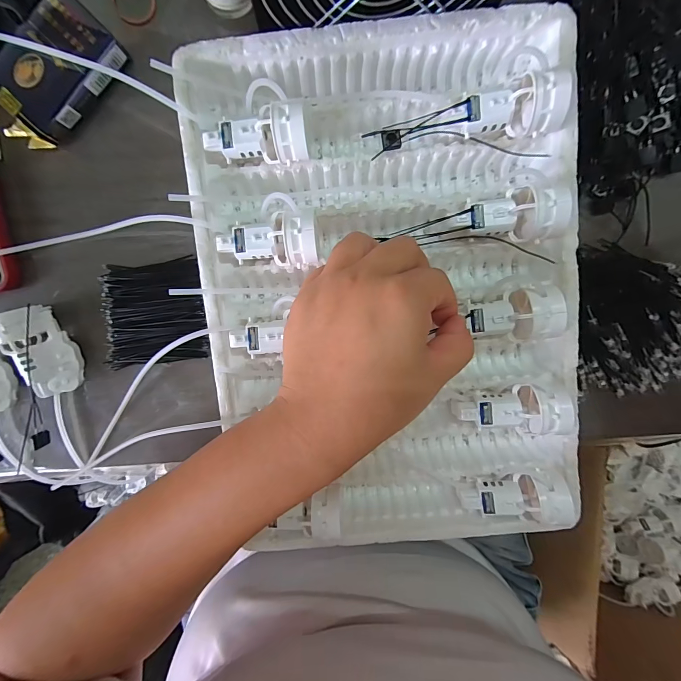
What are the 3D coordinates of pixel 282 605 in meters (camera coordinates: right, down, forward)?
(-0.046, 0.205, 0.275)

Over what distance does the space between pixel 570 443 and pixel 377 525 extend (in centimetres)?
15.0

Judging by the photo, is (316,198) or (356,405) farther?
(316,198)

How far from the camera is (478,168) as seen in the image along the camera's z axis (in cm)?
25.0

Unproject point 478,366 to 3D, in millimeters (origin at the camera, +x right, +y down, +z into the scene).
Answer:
(106, 19, 275)

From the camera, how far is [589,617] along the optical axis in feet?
1.38

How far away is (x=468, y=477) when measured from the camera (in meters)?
0.26

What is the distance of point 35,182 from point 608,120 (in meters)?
0.42

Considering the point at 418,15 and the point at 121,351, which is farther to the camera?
the point at 121,351

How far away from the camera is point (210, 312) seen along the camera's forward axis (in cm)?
22.6

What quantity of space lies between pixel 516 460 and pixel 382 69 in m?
0.30

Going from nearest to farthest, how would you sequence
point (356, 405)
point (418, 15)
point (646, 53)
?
point (356, 405)
point (418, 15)
point (646, 53)

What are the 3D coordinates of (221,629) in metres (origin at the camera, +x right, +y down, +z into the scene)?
(-0.095, 0.228, 0.278)

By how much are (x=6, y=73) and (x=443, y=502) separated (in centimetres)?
43.2

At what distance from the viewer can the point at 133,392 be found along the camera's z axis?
0.872ft

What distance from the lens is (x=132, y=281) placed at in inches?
10.11

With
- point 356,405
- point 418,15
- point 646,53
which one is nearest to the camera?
point 356,405

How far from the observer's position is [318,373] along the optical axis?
179mm

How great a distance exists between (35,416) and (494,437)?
36.0cm

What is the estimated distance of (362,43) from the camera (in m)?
0.21

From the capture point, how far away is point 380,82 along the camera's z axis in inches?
9.34

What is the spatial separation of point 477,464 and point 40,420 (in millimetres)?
336

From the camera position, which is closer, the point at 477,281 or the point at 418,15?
the point at 418,15
